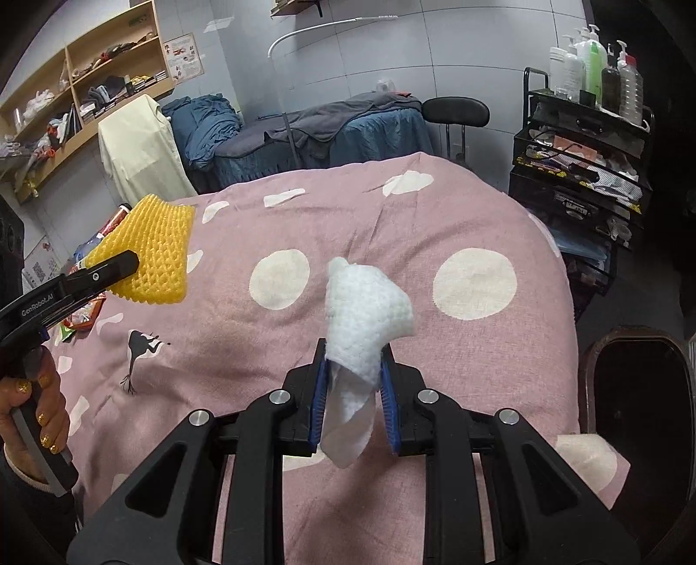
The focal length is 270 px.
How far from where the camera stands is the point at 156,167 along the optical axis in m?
1.15

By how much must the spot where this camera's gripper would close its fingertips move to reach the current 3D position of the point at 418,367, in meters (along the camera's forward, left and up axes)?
(0.043, -0.043, -0.022)

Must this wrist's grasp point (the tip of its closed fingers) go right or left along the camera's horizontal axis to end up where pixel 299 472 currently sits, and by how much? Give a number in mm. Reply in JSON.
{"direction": "left", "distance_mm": 33}

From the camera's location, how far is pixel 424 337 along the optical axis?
0.19m

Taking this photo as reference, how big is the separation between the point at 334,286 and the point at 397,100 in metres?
1.15

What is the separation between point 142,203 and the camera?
0.17m

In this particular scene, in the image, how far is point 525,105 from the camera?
438 millimetres

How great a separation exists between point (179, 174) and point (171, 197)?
150 millimetres

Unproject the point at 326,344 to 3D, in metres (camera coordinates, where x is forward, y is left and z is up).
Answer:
(0.107, 0.011, -0.026)

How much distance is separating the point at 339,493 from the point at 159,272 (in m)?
0.18

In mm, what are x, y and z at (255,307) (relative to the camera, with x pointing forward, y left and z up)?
(263, 100, -27)

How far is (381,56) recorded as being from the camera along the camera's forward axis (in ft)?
3.39

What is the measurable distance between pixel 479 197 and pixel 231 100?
10.079 ft

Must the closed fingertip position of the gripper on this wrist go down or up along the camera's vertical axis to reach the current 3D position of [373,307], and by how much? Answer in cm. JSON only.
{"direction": "up", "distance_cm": 2.6}

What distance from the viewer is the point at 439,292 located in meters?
0.20

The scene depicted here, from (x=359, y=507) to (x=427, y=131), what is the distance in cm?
132.0

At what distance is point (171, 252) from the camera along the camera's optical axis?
16.0cm

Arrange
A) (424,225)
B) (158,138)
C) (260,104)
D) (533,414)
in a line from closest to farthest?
(533,414) < (424,225) < (158,138) < (260,104)

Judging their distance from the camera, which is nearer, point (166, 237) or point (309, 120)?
point (166, 237)

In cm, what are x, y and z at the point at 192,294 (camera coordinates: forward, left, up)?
(28.2, 19.4, -1.6)

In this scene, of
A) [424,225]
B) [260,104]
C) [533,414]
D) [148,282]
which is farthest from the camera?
[260,104]

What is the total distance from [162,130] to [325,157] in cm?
114.4

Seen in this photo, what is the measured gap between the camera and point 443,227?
9.32 inches

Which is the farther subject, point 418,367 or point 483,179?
point 483,179

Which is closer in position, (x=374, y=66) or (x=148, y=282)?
(x=148, y=282)

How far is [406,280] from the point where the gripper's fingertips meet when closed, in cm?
11.0

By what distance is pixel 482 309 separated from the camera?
0.580ft
